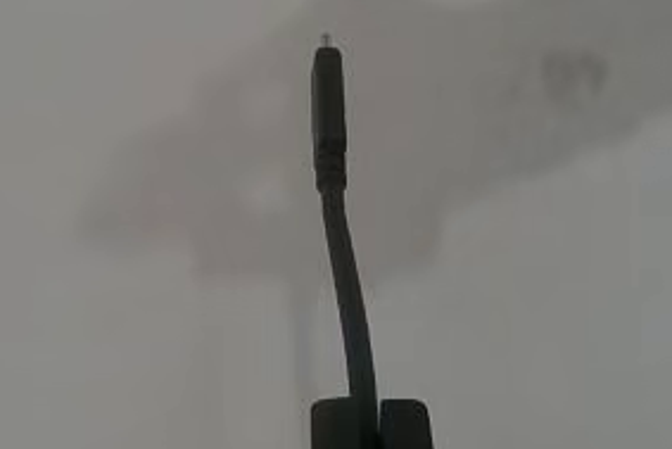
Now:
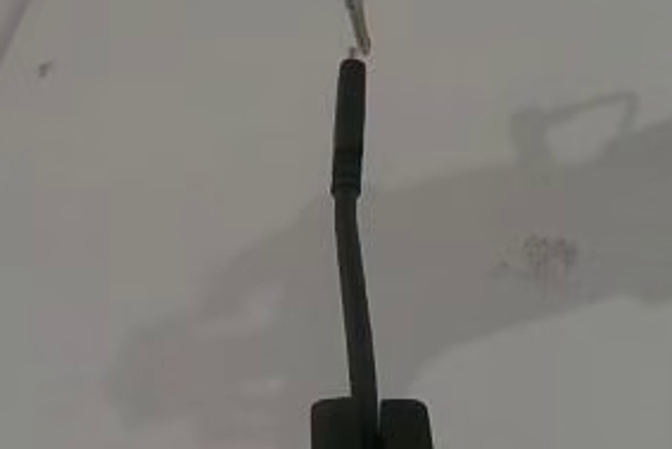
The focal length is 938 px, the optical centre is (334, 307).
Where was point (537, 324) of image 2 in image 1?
[559, 161]
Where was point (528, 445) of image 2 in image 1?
[545, 309]
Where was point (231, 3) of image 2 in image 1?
out of view
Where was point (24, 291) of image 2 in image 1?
out of view
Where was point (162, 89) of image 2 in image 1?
out of view
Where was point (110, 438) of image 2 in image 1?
[44, 305]
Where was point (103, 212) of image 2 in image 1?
[37, 39]
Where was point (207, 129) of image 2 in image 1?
out of view
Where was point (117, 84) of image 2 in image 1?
out of view
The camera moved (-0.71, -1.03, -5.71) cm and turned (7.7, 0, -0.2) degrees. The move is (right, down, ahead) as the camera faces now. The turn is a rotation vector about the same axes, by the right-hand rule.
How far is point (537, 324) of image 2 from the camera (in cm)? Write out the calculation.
Same point in image 1: (559, 161)
Lens distortion: small
Without the rotation = (559, 161) rotated by (-7.7, 0, 0.2) degrees = (557, 289)
Parallax in y = 289 - 324 = -35 px
Pixels from centre = 289 - 307 = -18 px
Depth = (focal length * move down - pixels from centre * move ahead) / parallax = (938 * (-1.03) - (-18) * (-5.71)) / (-35) = (-966.14 - 102.78) / (-35) = -1068.92 / (-35) = 30.5 cm
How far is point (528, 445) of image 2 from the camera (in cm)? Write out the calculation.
Same point in image 1: (545, 309)
Lens distortion: small
Without the rotation = (545, 309) rotated by (-7.7, 0, 0.2) degrees = (547, 437)
Parallax in x = 547 - 528 = 19 px
Pixels from centre = 547 - 334 = 213 px
Depth = (focal length * move right - pixels from centre * move ahead) / parallax = (938 * (-0.71) - 213 * (-5.71)) / 19 = (-665.98 - (-1216.23)) / 19 = 550.25 / 19 = 29.0 cm
